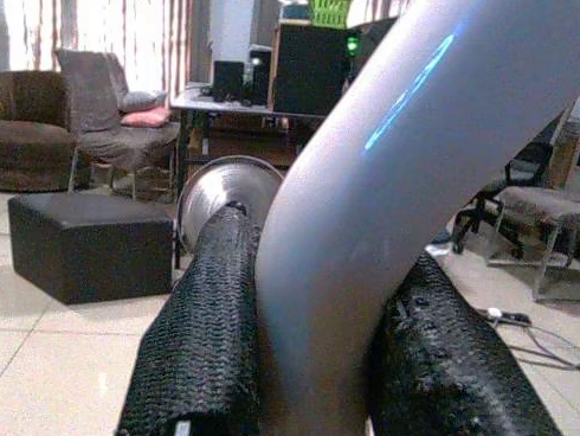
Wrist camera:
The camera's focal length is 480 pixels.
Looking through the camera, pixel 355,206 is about 0.063 m away.
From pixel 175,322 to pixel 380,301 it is 0.028 m.
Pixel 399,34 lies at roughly 0.065 m from the camera.
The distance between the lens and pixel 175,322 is 0.060 m.
